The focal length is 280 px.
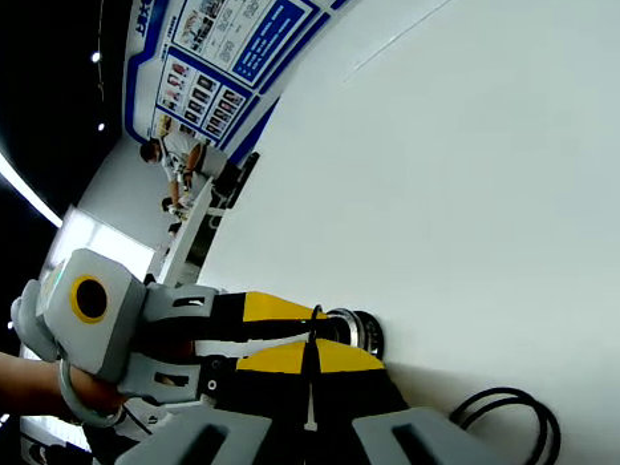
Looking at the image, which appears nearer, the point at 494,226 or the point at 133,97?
the point at 494,226

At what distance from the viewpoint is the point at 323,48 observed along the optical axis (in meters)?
0.727

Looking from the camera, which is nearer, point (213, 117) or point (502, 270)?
point (502, 270)

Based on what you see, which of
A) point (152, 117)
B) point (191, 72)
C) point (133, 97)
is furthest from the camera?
point (152, 117)

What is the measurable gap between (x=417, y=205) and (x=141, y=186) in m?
4.829

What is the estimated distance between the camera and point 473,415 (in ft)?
0.251

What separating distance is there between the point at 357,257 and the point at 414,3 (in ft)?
1.344

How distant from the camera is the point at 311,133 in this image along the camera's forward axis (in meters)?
0.400

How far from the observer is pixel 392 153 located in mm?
206

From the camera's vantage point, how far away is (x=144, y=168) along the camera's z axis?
4043 mm

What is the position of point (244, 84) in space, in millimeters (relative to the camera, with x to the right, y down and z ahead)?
(-673, -1502, 2528)

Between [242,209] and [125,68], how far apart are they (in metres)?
3.536

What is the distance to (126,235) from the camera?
12.479 ft

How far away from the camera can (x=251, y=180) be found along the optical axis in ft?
1.976

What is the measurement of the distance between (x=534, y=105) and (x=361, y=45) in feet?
1.326

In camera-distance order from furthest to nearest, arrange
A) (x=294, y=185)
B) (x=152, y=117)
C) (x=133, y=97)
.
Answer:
(x=152, y=117) → (x=133, y=97) → (x=294, y=185)

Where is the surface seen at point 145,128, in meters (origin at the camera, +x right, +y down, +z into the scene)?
(-2.590, -1.575, 3.622)

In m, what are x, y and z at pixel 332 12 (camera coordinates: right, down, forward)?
(0.173, -1.653, 1.641)

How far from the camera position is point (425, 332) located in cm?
11.9

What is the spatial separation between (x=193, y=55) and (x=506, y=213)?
3.055 m

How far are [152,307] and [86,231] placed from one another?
4.802m

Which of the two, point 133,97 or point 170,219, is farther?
point 170,219

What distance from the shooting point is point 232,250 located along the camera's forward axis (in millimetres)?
468
